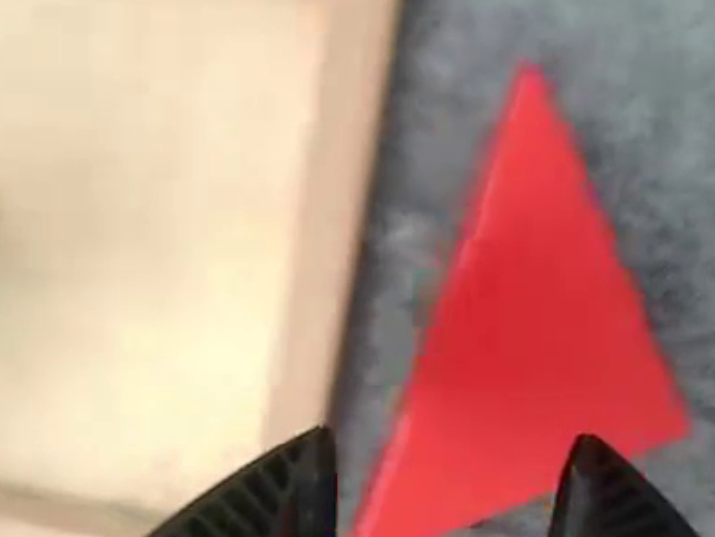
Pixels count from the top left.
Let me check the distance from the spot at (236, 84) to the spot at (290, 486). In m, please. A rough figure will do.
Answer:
0.07 m
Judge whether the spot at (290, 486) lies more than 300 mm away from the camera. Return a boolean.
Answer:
false
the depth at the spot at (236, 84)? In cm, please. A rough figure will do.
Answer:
14 cm
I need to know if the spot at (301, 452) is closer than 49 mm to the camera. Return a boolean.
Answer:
false
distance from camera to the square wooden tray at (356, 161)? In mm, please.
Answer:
130 mm
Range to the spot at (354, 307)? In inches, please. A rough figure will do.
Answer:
6 in
